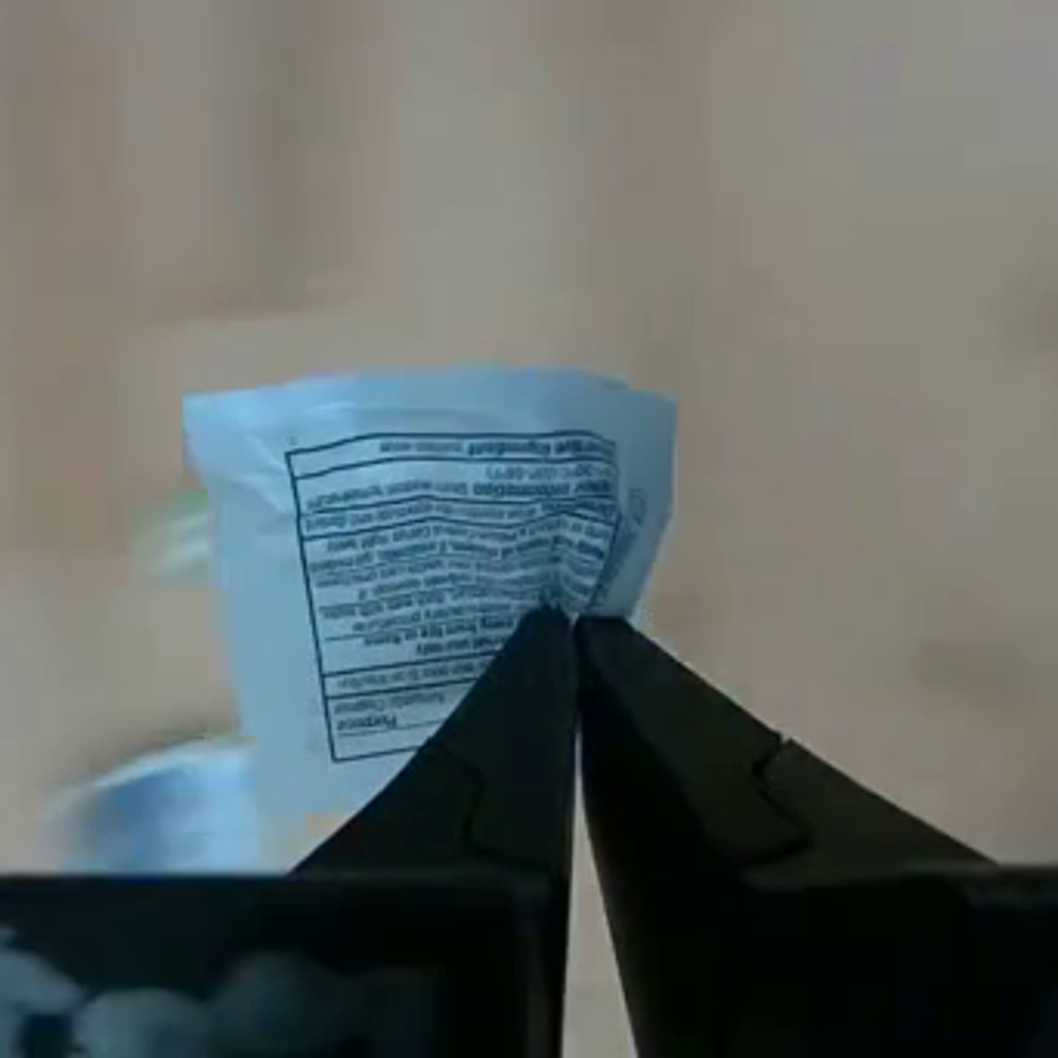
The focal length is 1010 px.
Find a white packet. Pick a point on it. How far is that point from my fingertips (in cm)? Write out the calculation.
Where the fingertips would meet: at (600, 673), depth: about 10.9 cm
White packet: at (437, 499), depth: about 10.4 cm
Forward = object depth - fingertip depth = 10.4 - 10.9 = -0.5 cm
Right of the fingertips: about -1.7 cm
Down from the fingertips: about -1.9 cm
Distance = sqrt(forward^2 + right^2 + down^2) = sqrt((-0.5)^2 + (-1.7)^2 + (-1.9)^2) = 2.6 cm
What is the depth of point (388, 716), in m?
0.110
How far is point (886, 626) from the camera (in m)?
0.211
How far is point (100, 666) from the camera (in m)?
0.224
